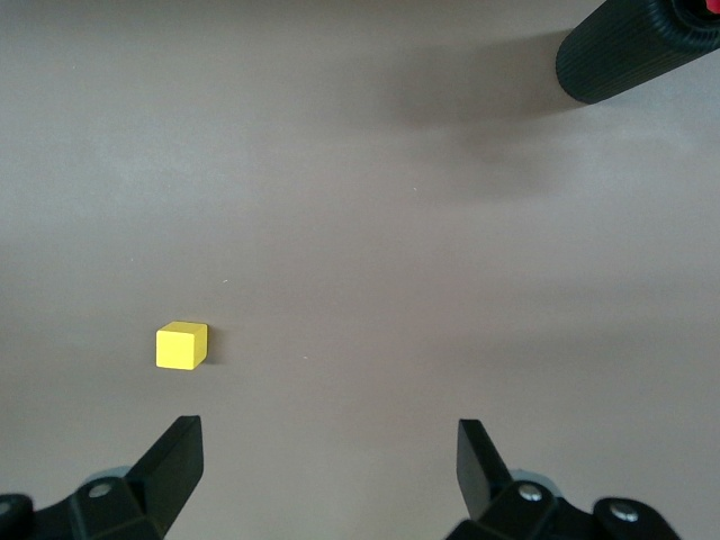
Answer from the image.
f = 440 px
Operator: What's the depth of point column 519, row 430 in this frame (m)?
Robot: 0.619 m.
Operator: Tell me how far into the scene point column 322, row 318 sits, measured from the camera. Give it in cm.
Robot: 60.1 cm.
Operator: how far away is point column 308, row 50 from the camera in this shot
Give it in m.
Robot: 0.548 m.
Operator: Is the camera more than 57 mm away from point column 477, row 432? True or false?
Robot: True.
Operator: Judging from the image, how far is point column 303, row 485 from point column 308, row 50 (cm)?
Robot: 60.4 cm.
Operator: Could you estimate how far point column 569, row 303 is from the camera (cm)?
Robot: 59.1 cm.
